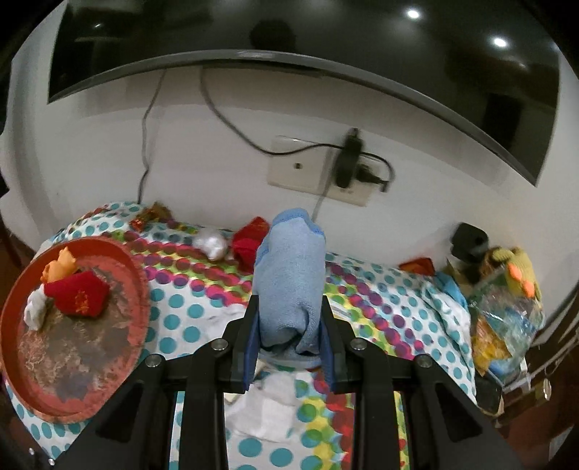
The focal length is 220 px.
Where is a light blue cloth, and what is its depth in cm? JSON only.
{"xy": [290, 260], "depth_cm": 12.6}
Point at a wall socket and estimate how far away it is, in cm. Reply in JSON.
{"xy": [302, 172], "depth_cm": 35.2}
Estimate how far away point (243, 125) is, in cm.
31.6
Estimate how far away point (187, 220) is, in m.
0.44
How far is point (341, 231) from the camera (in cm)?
42.0
